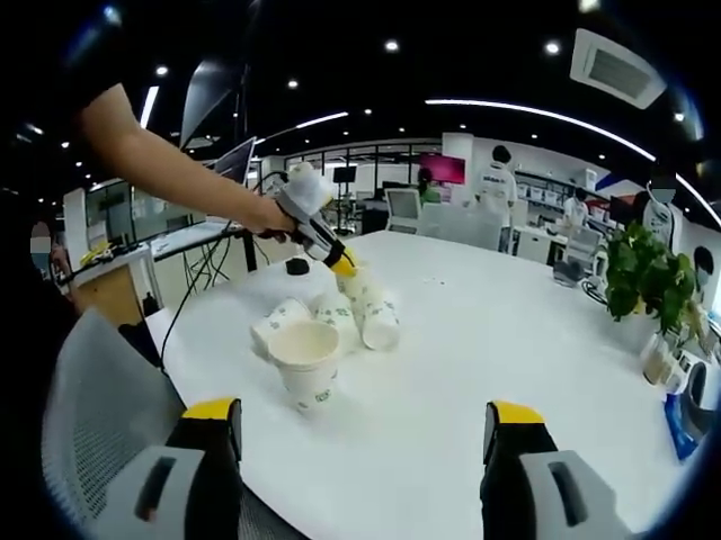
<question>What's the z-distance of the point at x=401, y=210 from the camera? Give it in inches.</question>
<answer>Approximately 88.2 in.</answer>
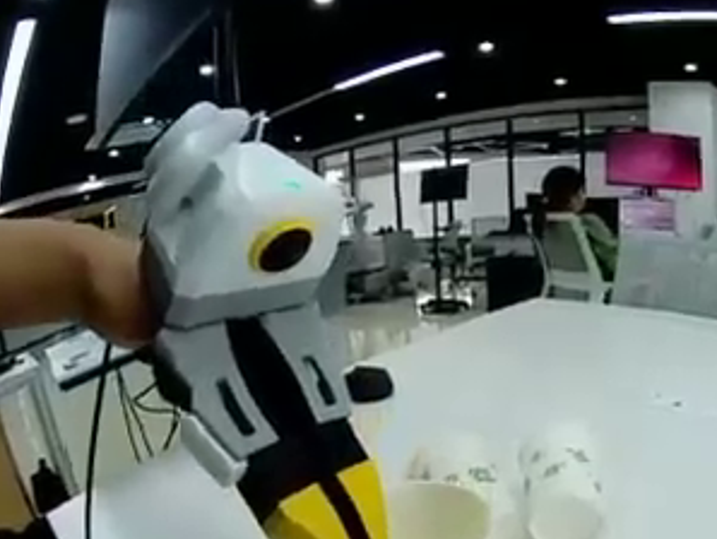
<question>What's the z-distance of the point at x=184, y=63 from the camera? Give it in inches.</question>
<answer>Approximately 163.4 in.</answer>
